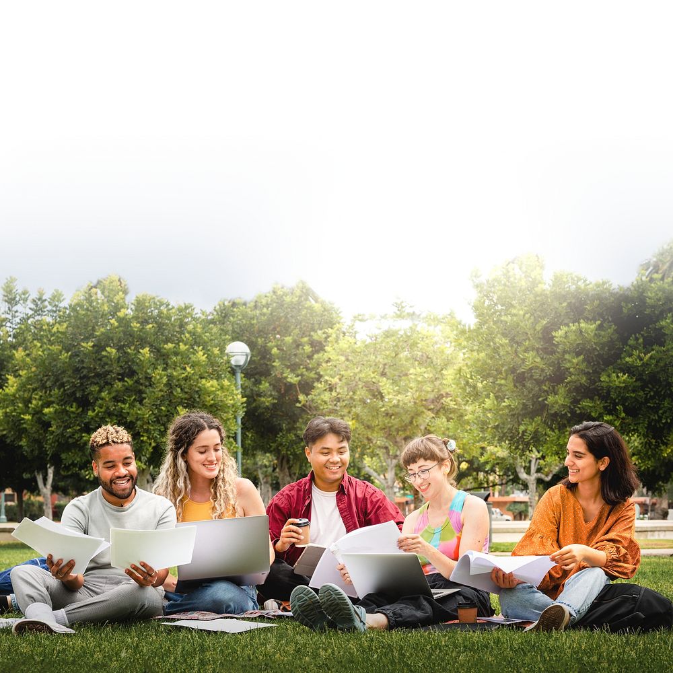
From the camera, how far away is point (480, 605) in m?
5.51

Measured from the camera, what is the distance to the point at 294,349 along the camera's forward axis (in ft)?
90.1

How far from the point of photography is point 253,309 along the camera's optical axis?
28.7m

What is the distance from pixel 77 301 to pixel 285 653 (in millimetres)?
16496

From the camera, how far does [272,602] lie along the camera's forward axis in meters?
6.02

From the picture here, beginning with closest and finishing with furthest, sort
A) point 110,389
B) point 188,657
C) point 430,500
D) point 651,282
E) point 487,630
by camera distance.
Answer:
point 188,657 → point 487,630 → point 430,500 → point 651,282 → point 110,389

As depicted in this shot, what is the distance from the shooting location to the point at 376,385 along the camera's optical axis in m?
25.0

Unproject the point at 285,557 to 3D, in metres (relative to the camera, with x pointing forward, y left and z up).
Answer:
(6.20, 0.39, -1.66)

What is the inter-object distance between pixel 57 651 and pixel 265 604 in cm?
199

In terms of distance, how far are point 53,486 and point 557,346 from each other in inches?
1117

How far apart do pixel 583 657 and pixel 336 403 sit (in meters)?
21.8

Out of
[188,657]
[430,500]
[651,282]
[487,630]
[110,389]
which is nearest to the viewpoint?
[188,657]

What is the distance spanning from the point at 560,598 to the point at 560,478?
3445cm

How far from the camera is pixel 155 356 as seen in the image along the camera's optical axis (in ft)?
62.2

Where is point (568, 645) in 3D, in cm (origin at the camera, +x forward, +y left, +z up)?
(427, -120, -160)

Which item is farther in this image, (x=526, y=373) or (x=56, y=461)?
(x=56, y=461)

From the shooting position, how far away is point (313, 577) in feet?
17.6

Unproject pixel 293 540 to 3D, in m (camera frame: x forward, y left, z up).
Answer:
(5.77, 0.30, -1.42)

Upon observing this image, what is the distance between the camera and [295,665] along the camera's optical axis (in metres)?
3.95

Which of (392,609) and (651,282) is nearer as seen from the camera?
(392,609)

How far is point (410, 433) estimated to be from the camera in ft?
82.3

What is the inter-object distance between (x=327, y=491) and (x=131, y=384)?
12.9 metres

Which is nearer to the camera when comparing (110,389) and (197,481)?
(197,481)
